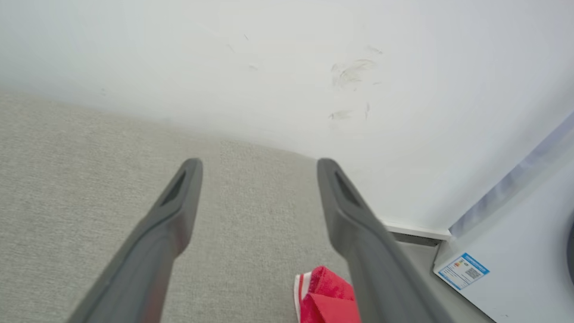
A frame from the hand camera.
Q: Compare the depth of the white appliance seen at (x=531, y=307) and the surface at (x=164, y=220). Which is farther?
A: The white appliance seen at (x=531, y=307)
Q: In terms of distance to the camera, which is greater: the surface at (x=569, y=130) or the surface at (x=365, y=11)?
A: The surface at (x=569, y=130)
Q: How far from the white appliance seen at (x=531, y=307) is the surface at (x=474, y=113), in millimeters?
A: Roughly 496 mm
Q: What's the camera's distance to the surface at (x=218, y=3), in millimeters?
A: Roughly 457 mm
